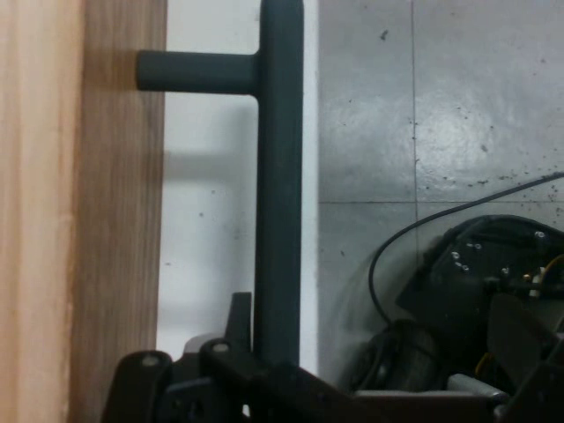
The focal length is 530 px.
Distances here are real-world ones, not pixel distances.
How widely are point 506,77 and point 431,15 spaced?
0.155 metres

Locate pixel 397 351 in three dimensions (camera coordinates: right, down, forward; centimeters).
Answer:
(14.3, 17.5, 66.8)

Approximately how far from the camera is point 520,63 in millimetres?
856

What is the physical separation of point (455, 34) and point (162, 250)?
0.756 m

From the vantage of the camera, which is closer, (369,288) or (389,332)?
(389,332)

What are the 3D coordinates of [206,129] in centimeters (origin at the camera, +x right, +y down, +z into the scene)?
(-3.6, -3.8, 25.0)

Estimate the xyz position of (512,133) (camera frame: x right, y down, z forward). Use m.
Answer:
(0.361, -0.122, 0.844)

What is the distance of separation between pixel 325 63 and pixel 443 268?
38.6 centimetres

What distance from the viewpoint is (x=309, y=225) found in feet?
0.817

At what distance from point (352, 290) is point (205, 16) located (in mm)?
616

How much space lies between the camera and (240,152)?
25.0cm

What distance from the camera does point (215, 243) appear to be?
0.246m

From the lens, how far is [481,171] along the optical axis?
83.7 centimetres

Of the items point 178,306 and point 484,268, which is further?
point 484,268

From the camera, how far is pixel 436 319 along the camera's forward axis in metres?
0.673

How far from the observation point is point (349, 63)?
846 mm

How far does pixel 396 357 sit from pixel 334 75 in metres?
0.440

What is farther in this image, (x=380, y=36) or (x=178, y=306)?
(x=380, y=36)

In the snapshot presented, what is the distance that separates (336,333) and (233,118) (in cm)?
61.2

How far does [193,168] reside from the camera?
248 mm

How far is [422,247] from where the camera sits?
0.822 m

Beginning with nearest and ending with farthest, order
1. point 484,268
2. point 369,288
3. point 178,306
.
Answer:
point 178,306
point 484,268
point 369,288

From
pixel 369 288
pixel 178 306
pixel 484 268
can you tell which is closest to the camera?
pixel 178 306
